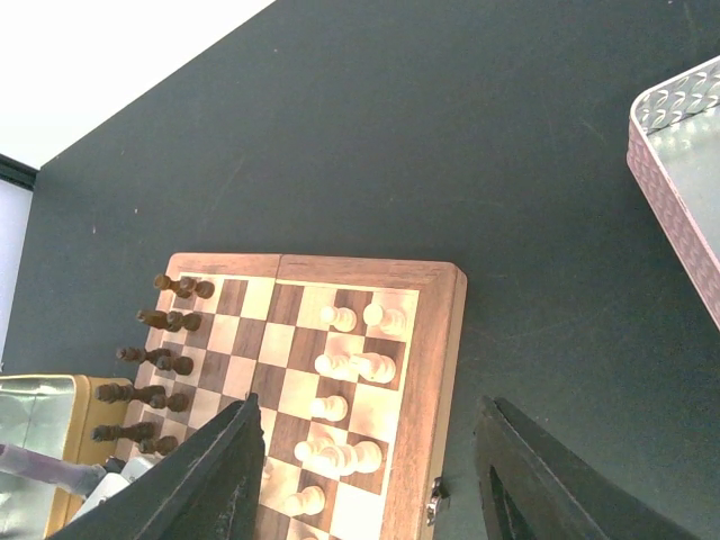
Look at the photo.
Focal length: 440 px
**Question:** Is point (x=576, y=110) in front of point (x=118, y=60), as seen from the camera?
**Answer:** yes

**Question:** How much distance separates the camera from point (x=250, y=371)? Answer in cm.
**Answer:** about 33.2 cm

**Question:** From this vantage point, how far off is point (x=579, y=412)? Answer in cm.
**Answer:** about 24.0 cm

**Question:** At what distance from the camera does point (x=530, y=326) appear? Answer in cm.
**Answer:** about 26.5 cm

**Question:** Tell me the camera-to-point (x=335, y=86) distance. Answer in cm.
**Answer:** about 41.3 cm

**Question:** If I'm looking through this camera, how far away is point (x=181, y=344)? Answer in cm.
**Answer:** about 38.1 cm

